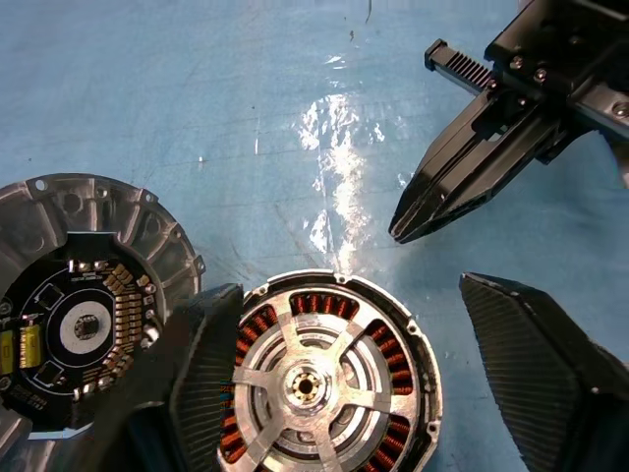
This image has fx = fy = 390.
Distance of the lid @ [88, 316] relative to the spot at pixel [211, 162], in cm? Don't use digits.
Sixteen centimetres

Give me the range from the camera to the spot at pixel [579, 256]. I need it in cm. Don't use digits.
Nineteen centimetres

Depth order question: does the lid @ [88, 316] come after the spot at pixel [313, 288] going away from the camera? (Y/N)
N

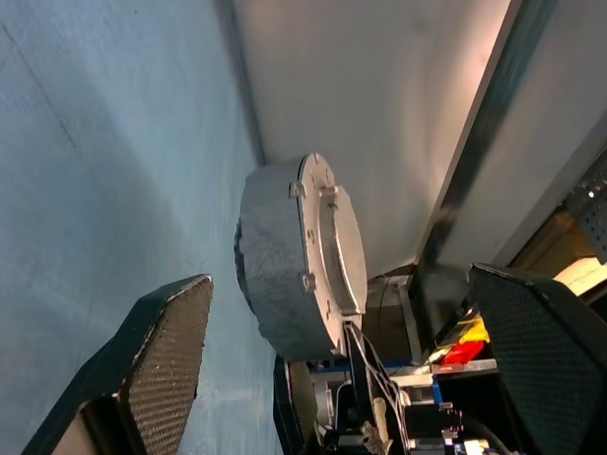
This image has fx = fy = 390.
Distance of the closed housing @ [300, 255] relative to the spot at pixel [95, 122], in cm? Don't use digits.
Thirteen centimetres

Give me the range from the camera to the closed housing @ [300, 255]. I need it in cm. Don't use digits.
Ten centimetres

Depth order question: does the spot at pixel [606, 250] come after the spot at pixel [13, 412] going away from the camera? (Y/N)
Y

